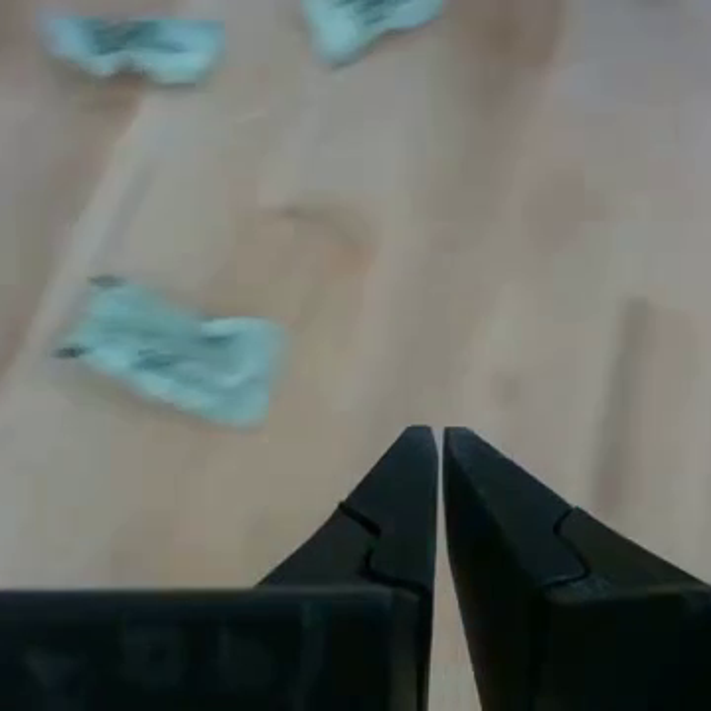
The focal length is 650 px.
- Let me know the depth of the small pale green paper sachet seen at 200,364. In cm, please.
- 18.8 centimetres
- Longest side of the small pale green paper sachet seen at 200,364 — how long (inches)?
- 2.3 inches
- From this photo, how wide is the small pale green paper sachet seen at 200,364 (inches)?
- 1.1 inches
